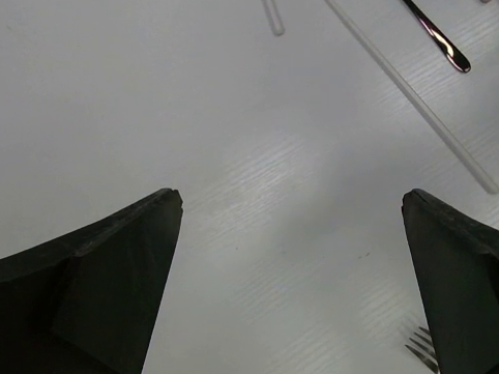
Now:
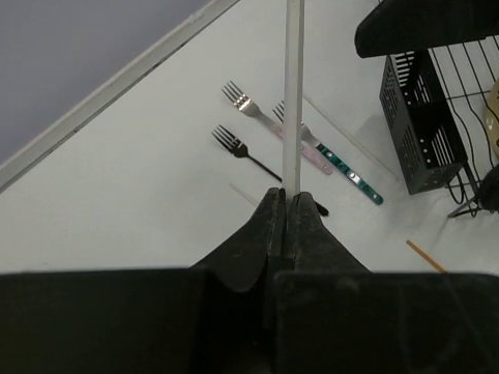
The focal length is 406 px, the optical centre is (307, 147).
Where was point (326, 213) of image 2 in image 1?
[467, 68]
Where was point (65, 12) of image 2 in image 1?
out of view
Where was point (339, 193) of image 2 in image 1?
[495, 37]
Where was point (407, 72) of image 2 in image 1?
out of view
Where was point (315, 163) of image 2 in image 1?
out of view
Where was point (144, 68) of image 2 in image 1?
out of view
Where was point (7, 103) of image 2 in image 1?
out of view
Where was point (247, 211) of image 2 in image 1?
[332, 32]
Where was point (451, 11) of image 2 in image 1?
moved
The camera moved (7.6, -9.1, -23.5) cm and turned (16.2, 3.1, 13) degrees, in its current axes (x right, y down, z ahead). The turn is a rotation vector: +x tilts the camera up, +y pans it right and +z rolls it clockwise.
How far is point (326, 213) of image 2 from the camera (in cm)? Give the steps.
Same point in image 1: (467, 68)
Lens distortion: small
With the camera's turn undone = (467, 68) rotated by (-16.2, -3.1, -13) degrees = (430, 153)
Parallax in x = 430 - 326 = 104 px
Pixels from centre = 430 - 307 = 123 px
Depth = (focal length * move right - pixels from centre * move ahead) / parallax = (406 * 7.6 - 123 * (-23.5)) / 104 = (3085.6 - (-2890.5)) / 104 = 5976.1 / 104 = 57.5 cm
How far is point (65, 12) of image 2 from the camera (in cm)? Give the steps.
Same point in image 1: out of view, so can't triangulate
Depth by eye: about 54.2 cm
